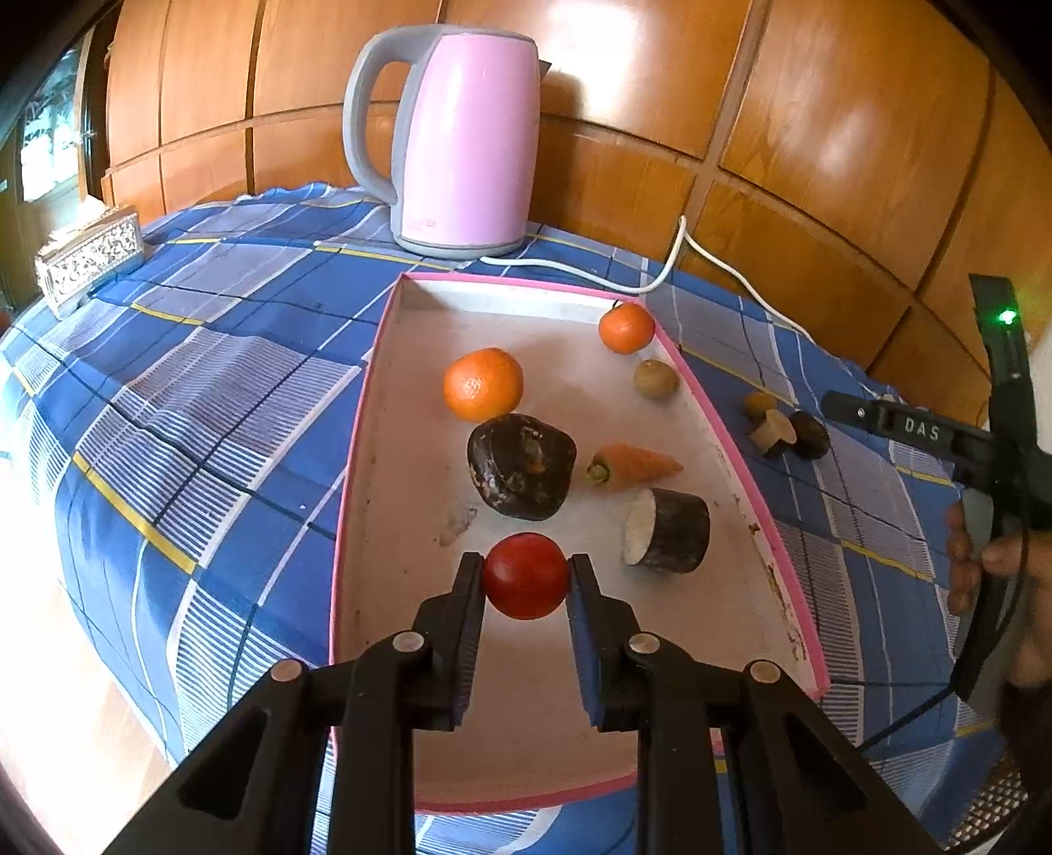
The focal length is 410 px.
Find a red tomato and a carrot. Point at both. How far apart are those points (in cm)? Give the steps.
Red tomato: pixel (524, 571), depth ≈ 10.5 cm
Carrot: pixel (619, 467), depth ≈ 18.4 cm
Gap in the image plane ≈ 5.1 cm
Depth gap = 18.4 − 10.5 = 7.9 cm
Straight-line distance = √(gap in the image plane² + depth gap²) = √(5.1² + 7.9²) = 9.4 cm
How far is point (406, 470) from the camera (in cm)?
18.3
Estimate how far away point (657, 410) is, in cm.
24.6
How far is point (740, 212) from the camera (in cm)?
39.4
